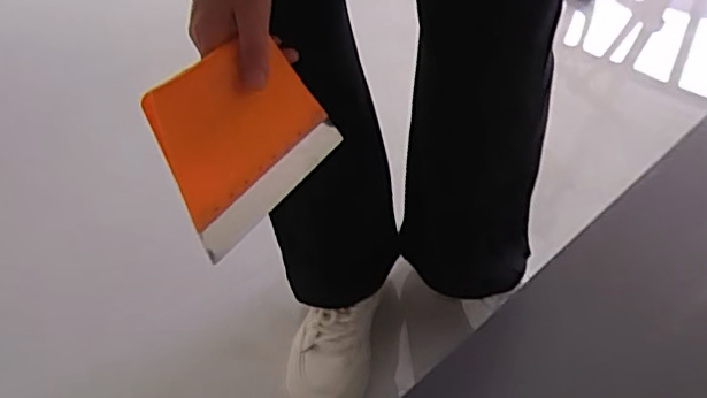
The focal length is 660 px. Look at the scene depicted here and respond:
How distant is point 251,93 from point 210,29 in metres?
0.056

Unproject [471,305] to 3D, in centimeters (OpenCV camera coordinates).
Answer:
(15.5, 14.1, 87.7)

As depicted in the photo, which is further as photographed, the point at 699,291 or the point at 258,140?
the point at 699,291

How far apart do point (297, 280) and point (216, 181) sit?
0.383 meters

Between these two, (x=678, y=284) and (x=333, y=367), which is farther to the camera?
(x=333, y=367)

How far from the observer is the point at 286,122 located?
529 millimetres

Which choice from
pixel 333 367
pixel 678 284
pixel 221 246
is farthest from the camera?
pixel 333 367

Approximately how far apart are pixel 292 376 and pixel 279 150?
15.24 inches

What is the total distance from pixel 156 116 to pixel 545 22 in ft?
1.117

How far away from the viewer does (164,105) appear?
1.485 ft

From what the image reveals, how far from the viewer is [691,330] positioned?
584 millimetres

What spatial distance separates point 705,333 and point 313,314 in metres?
0.441

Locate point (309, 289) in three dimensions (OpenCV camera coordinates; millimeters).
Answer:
(-56, 113, 825)

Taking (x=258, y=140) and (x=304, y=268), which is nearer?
(x=258, y=140)

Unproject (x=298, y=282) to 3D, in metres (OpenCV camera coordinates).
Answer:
(-0.072, 0.107, 0.844)

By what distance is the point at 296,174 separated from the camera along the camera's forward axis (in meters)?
0.537

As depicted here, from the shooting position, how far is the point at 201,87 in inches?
18.73

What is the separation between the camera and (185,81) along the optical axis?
46.8cm

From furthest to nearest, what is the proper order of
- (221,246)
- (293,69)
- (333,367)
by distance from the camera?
(333,367) > (293,69) > (221,246)

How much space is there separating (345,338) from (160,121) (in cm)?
42.9

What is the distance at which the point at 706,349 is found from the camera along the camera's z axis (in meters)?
0.578

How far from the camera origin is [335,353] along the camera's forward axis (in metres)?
0.790

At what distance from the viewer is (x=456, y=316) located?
89.3 centimetres
